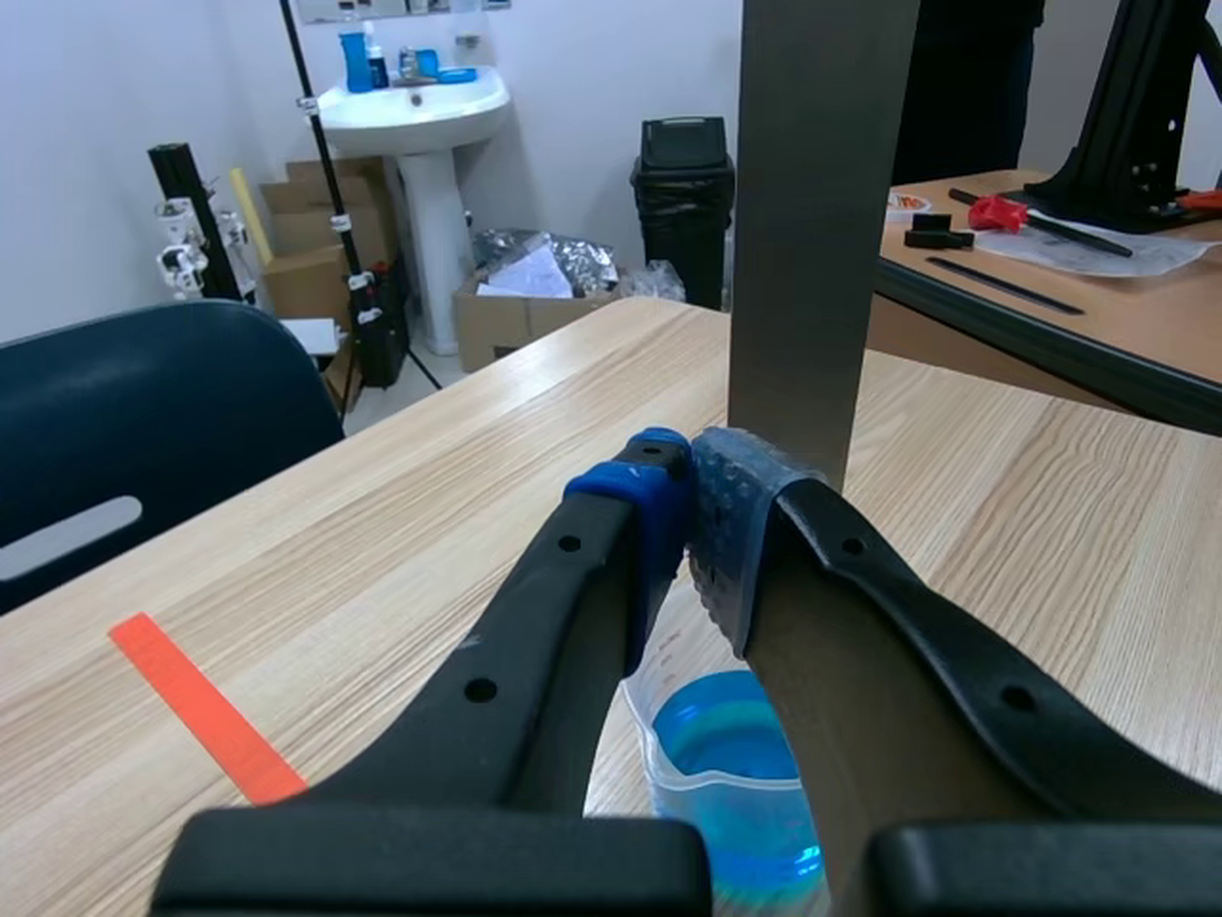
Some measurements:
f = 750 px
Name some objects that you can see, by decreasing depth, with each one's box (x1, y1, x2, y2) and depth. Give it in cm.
cardboard box: [286, 157, 403, 264]; 232.8 cm
blue bottle: [369, 44, 390, 90]; 231.2 cm
blue bottle: [340, 31, 374, 94]; 230.6 cm
cardboard box: [262, 178, 397, 267]; 229.5 cm
cardboard box: [454, 277, 621, 373]; 225.4 cm
black trash bin: [632, 118, 735, 309]; 220.1 cm
cardboard box: [263, 245, 349, 331]; 217.3 cm
black tripod stand: [281, 0, 443, 411]; 212.4 cm
white pedestal sink: [319, 67, 510, 355]; 211.9 cm
dark blue chair: [0, 302, 344, 615]; 63.0 cm
red tape strip: [109, 613, 307, 804]; 33.4 cm
clear plastic beaker: [624, 579, 823, 894]; 30.0 cm

